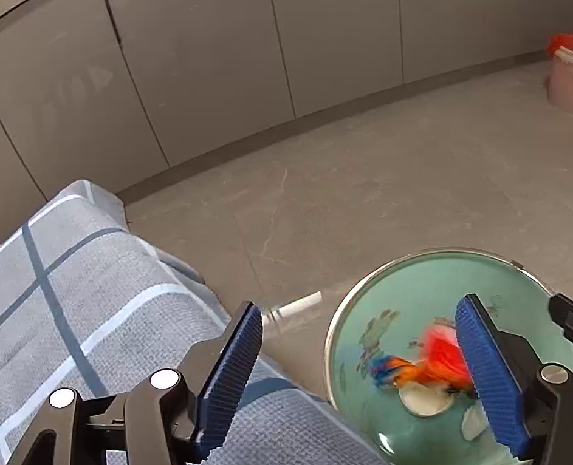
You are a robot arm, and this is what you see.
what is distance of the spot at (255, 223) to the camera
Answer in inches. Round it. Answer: about 40in
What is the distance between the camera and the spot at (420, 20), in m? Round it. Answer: about 1.03m
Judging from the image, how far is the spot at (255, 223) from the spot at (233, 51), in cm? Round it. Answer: about 48cm
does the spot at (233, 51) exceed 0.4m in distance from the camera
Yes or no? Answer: yes
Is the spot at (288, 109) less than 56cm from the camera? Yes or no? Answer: no
